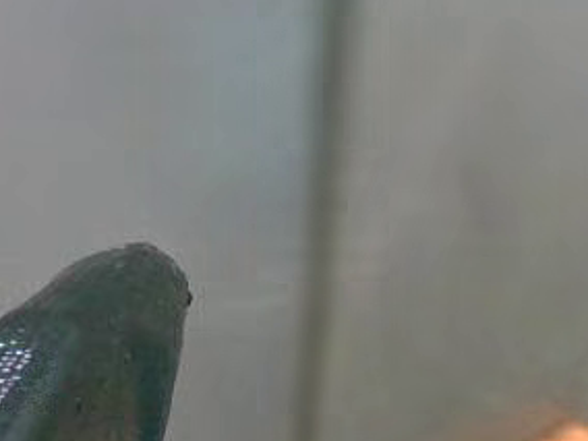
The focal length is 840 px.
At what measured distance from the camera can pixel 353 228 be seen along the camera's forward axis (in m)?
0.509

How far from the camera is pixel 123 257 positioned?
0.096 metres

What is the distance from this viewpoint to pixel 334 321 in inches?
21.68

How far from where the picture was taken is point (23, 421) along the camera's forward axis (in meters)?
0.066

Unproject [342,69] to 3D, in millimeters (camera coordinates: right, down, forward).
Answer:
(26, -79, 438)

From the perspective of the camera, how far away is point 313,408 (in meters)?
0.593

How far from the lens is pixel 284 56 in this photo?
0.418 m

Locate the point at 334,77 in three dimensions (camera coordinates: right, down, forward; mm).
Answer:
(22, -74, 438)

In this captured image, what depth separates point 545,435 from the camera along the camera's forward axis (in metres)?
0.873

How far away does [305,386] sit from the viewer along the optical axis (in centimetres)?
57.2

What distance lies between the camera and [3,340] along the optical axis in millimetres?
74
